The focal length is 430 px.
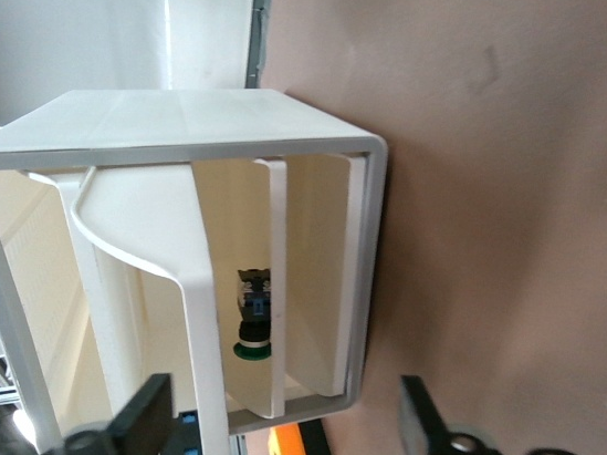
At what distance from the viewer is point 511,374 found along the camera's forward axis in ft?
0.74

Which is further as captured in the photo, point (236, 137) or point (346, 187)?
point (346, 187)

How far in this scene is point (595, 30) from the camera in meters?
0.17

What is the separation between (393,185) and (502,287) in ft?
0.44

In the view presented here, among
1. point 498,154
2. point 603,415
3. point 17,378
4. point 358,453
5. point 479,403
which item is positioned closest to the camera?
point 603,415

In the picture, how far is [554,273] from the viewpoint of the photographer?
0.20m

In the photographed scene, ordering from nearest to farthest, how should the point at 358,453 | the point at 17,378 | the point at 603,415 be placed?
the point at 603,415, the point at 17,378, the point at 358,453

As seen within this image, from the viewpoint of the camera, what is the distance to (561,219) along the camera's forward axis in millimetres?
193

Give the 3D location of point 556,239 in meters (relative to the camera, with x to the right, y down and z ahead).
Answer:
(0.118, 0.006, 0.196)

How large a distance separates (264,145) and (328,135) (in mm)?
50

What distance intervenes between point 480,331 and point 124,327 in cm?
26.4

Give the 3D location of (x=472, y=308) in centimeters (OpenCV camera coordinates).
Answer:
(10.3, 4.9, 25.6)

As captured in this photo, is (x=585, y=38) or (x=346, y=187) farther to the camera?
(x=346, y=187)

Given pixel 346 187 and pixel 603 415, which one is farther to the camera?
pixel 346 187

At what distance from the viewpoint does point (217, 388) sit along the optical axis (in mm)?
202

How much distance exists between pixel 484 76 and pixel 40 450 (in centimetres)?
42.2

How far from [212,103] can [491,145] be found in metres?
0.33

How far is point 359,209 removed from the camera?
13.83 inches

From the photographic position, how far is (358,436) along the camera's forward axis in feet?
1.44

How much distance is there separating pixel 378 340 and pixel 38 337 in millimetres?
280

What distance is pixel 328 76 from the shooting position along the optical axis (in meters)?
0.46

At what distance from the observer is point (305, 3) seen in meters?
0.52

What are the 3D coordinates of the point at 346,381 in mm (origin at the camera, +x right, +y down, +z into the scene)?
(44, 156, 429)
